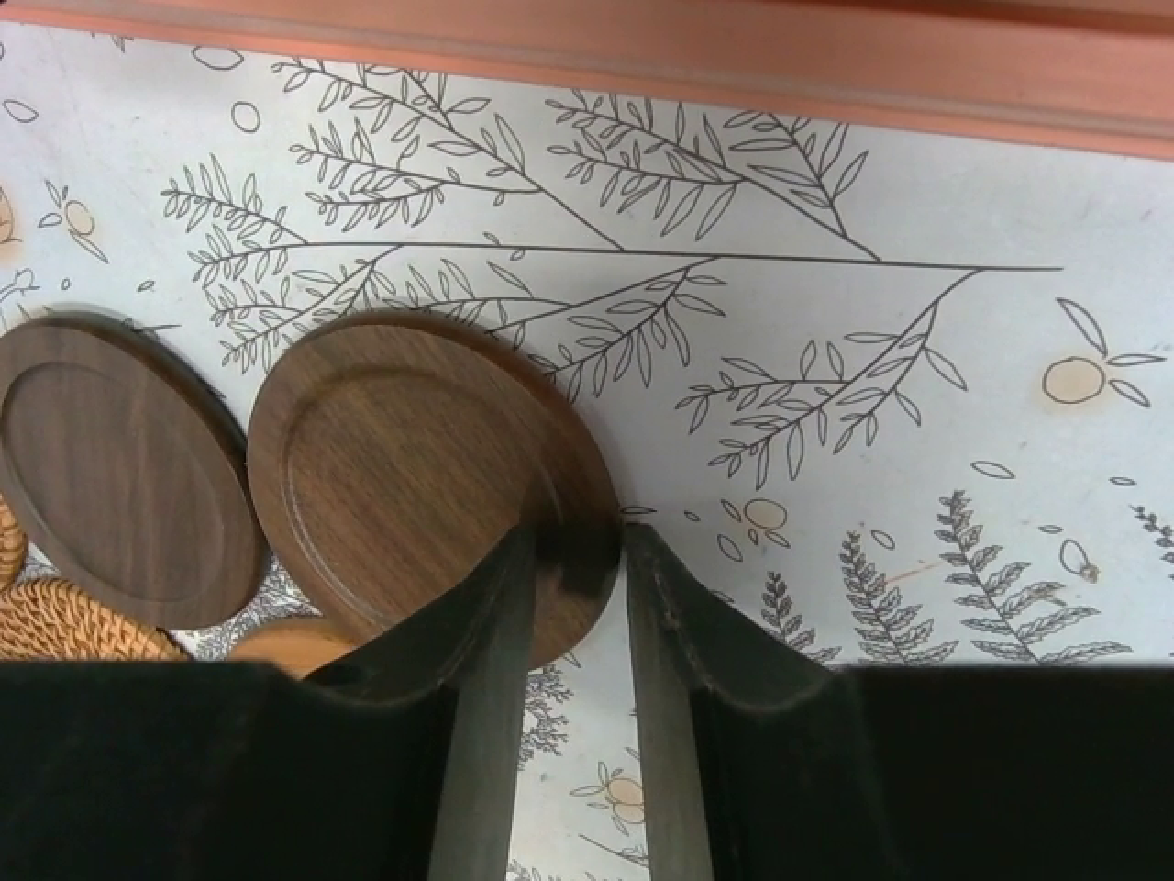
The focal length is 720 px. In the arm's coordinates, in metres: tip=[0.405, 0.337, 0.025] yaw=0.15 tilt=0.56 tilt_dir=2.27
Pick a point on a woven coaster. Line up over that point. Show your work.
Woven coaster: pixel (50, 623)
Spot straight below the gripper: (581, 540)
Error right in the image ≈ -0.176 m
Error up in the image ≈ -0.063 m
Image right, in the arm's axes = (cos(yaw), sin(yaw)) = (cos(0.15), sin(0.15)) = (0.989, 0.149)
Image up, in the arm's axes = (-sin(yaw), cos(yaw)) = (-0.149, 0.989)
Move = error right × image right + error up × image up = -0.176 × (0.989, 0.149) + (-0.063) × (-0.149, 0.989) = (-0.165, -0.089) m
Goal = tip + move = (0.405, 0.337) + (-0.165, -0.089) = (0.240, 0.248) m
Length of the move = √((-0.165)² + (-0.089)²) = 0.187 m
Lined up to begin with (within 0.02 m)? 0.187 ≥ 0.02, so no
